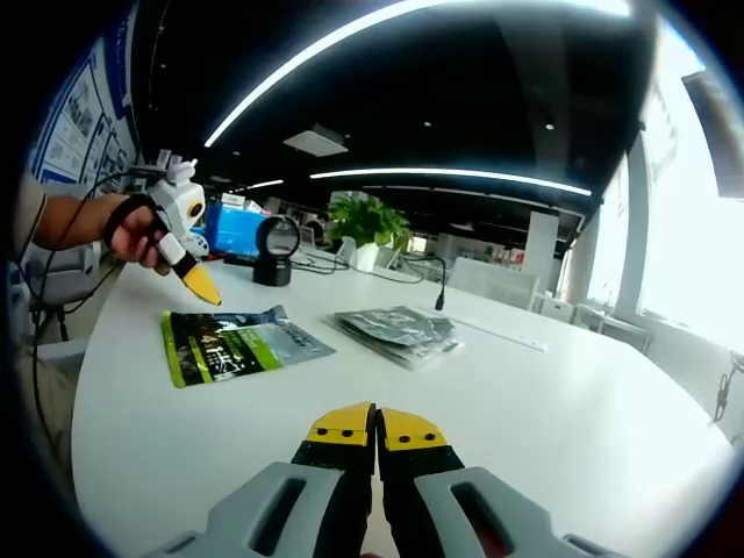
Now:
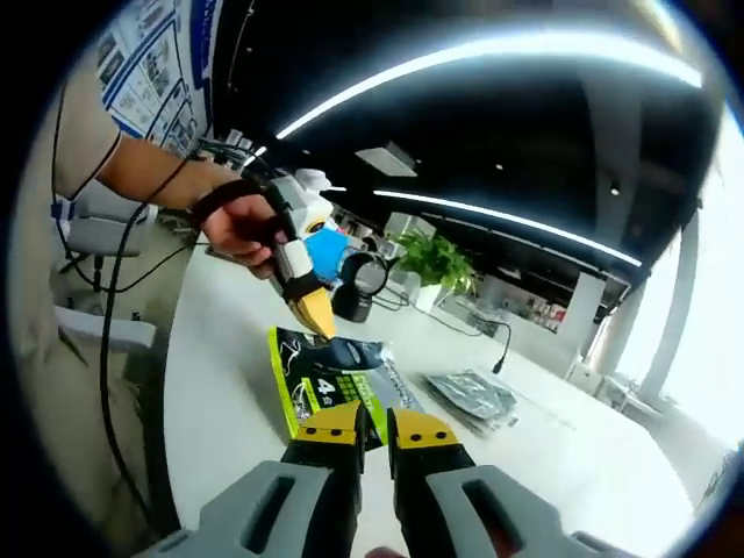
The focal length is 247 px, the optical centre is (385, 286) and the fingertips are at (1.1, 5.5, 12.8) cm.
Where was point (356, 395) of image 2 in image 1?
[239, 341]
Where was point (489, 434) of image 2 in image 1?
[417, 361]
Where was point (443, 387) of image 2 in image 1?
[358, 322]
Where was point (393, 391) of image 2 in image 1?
[283, 333]
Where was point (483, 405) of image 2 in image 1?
[408, 333]
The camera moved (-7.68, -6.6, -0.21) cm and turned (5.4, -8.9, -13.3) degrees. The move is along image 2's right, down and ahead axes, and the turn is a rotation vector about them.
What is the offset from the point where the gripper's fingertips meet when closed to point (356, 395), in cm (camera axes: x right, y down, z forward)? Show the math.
Match in image 1: (239, 341)
Lens distortion: too large to triangulate
Depth ≈ 19.4 cm
Right of the camera ≈ -2.5 cm
Down from the camera ≈ 9.3 cm
From the fingertips = (right, down, depth) - fingertips = (-2.5, 9.3, 19.4) - (1.1, 5.5, 12.8) = (-3.6, 3.8, 6.6) cm
Between the fingers? no
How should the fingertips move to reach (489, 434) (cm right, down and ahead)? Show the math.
Match in image 1: (417, 361)
Lens distortion: too large to triangulate
Depth ≈ 24.5 cm
Right of the camera ≈ 12.9 cm
Down from the camera ≈ 18.3 cm
From the fingertips = (right, down, depth) - fingertips = (12.9, 18.3, 24.5) - (1.1, 5.5, 12.8) = (11.8, 12.8, 11.7) cm
Between the fingers? no
